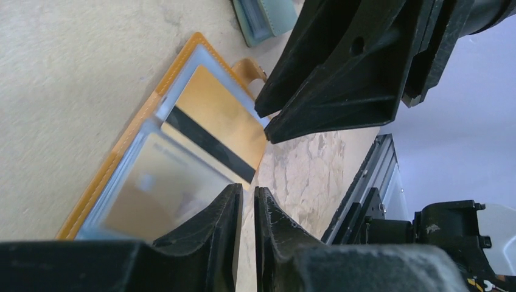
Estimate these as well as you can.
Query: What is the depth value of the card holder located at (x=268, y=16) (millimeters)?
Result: 216
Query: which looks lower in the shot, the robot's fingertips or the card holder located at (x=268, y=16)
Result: the robot's fingertips
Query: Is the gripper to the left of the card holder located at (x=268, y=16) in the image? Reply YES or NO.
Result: YES
